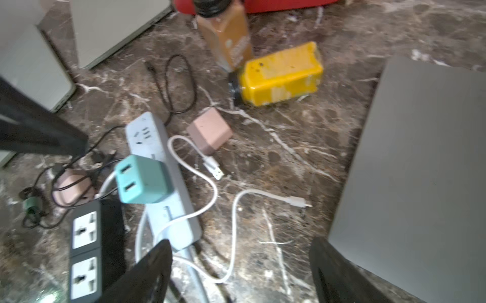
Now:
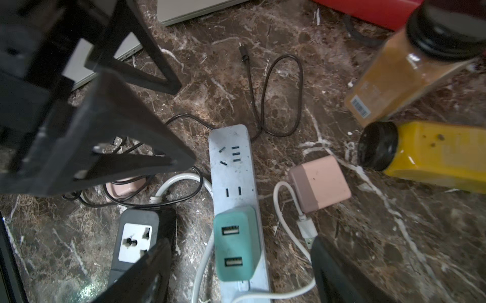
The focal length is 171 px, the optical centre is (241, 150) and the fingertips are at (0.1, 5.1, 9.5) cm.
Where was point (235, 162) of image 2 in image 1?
[147, 139]
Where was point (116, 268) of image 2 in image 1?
[73, 255]
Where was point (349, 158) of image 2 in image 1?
[233, 107]
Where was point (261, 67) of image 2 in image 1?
[163, 71]
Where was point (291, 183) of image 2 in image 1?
[188, 136]
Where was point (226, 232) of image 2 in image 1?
[124, 171]
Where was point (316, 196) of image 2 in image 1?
[205, 136]
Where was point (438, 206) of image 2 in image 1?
[294, 113]
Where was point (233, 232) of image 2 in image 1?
[128, 169]
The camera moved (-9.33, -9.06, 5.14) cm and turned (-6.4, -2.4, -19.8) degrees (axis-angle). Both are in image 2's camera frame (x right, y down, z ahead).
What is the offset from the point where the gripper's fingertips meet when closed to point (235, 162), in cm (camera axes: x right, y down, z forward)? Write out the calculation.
In image 1: (147, 139)
Lens distortion: small
Without the rotation = (147, 139) rotated by (6.4, 2.4, 19.8) degrees = (166, 90)
Disparity in y = 90 - 162 = -72 px
Pixels from centre = 90 - 150 = -60 px
Depth = (focal length * move down - pixels from centre * move ahead) / disparity = (171 * (-9.06) - (-60) * 5.14) / (-72) = (-1549.26 - (-308.4)) / (-72) = -1240.86 / (-72) = 17.2 cm
Right of the camera = (x - centre x) * depth / focal length = (235 - 241) * 17.2 / 171 = -0.6 cm
Down from the camera = (y - centre y) * depth / focal length = (162 - 150) * 17.2 / 171 = 1.2 cm
Offset = (right, down, depth) - fingertips = (-0.6, 1.2, 17.2) - (0.1, 5.1, 9.5) = (-0.7, -3.9, 7.7) cm
Is that point where the fingertips would close? no
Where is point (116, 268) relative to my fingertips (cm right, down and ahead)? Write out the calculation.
In image 1: (73, 255)
Lens distortion: small
Without the rotation = (73, 255) rotated by (6.4, 2.4, 19.8) degrees = (73, 172)
Disparity in y = 172 - 268 = -96 px
Pixels from centre = 172 - 150 = 22 px
Depth = (focal length * move down - pixels from centre * move ahead) / disparity = (171 * (-9.06) - 22 * 5.14) / (-96) = (-1549.26 - 113.08) / (-96) = -1662.34 / (-96) = 17.3 cm
Right of the camera ~ -12.8 cm
Down from the camera ~ 11.2 cm
Offset = (right, down, depth) - fingertips = (-12.8, 11.2, 17.3) - (0.1, 5.1, 9.5) = (-12.9, 6.1, 7.8) cm
Is that point where the fingertips would close? no
